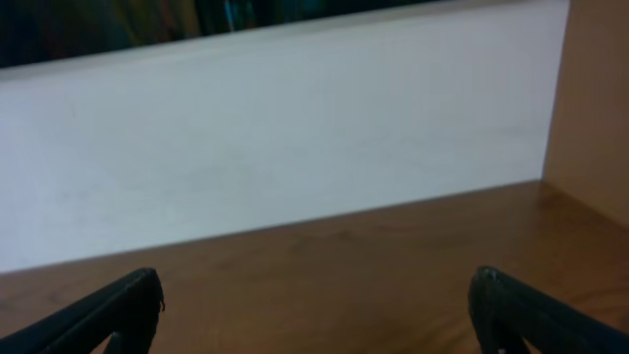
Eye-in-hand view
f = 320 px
> Tell me how far into the scene pixel (141,288) sits, measured from the camera. A rough figure will do. Don't use digits.
Eighty-five millimetres.
> Tell me how far into the scene pixel (572,259) sits, measured from the camera. A rough figure will do. Don't use digits.
Four hundred seventy-five millimetres.
> Tell me how far into the scene pixel (201,117) sits, measured from the camera. A rough figure will do. Don't use digits.
Five hundred seventy-five millimetres.
> Tell me how far into the scene pixel (390,36) sits, measured from the camera. A rough figure will do. Don't use digits.
Five hundred fifty-two millimetres.
